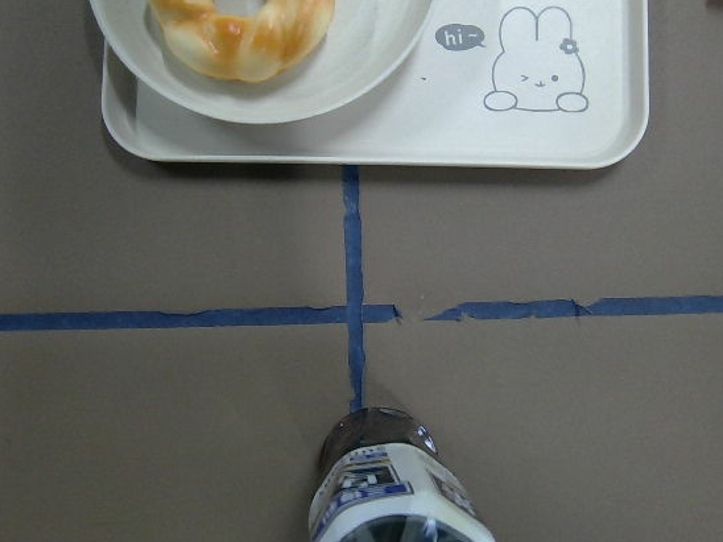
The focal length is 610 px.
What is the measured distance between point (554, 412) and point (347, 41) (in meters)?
0.245

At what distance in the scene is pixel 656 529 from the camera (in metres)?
0.344

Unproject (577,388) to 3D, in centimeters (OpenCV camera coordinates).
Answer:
(12.3, 6.7, 35.0)

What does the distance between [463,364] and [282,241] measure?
0.126 metres

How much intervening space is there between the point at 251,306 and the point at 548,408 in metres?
0.179

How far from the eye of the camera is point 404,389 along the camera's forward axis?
34.9cm

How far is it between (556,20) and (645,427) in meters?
0.243

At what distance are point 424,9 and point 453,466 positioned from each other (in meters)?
0.256

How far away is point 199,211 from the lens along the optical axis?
1.168ft

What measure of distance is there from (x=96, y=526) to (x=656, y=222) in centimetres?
36.5

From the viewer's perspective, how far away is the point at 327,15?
1.111ft

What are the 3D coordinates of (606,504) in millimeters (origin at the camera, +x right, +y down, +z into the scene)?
(138, 132, 345)

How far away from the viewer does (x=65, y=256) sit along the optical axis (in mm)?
354

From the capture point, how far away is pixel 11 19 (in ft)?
1.198

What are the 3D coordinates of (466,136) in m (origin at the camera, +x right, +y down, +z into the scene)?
(0.061, -0.079, 0.358)

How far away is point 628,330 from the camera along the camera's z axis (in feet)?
1.155

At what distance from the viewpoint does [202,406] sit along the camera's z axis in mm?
348

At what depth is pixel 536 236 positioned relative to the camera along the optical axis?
13.99 inches
